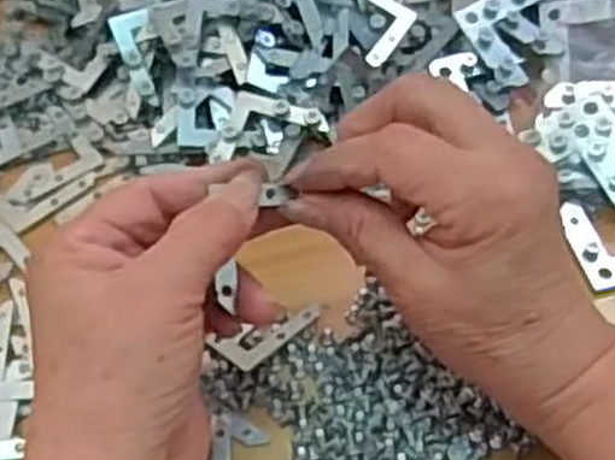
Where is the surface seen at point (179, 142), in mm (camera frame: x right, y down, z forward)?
(-55, -37, 425)

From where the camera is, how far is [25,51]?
18.47 inches

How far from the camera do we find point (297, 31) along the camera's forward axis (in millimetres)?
437

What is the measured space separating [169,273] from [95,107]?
0.612 feet

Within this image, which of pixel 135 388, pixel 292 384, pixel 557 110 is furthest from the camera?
pixel 557 110

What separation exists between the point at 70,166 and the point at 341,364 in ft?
0.507

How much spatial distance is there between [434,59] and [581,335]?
0.198 meters

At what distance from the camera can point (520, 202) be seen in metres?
0.285

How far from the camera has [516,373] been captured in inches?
11.74

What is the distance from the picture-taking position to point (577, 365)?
0.298m

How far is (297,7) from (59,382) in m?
0.223

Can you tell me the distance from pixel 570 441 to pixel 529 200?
0.078 metres

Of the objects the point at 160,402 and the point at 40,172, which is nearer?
the point at 160,402

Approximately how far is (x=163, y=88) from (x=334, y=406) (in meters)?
0.173

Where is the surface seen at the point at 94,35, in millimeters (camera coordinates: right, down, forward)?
(-97, -89, 456)

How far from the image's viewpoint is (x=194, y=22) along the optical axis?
43.6 cm

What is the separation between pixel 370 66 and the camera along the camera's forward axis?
44.0 centimetres

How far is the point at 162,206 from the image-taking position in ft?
1.037

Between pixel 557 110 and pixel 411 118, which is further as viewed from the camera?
pixel 557 110

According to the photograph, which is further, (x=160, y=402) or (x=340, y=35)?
(x=340, y=35)

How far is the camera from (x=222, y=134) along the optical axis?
424 millimetres

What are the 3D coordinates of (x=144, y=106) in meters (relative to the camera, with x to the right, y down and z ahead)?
(-0.072, -0.055, 0.440)

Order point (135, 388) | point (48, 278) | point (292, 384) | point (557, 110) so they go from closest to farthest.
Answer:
point (135, 388)
point (48, 278)
point (292, 384)
point (557, 110)
